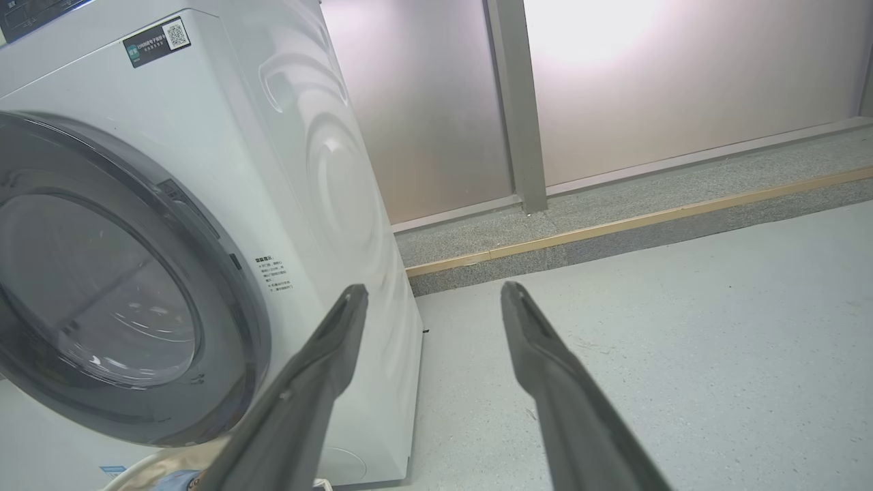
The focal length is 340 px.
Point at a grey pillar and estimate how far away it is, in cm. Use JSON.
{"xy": [507, 24], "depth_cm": 105.8}
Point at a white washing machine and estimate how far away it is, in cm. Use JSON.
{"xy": [195, 227], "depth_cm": 35.9}
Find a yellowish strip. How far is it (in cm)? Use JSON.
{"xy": [704, 206], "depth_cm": 104.0}
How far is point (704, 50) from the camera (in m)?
1.170
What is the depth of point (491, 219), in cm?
132.4
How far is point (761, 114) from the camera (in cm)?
125.6
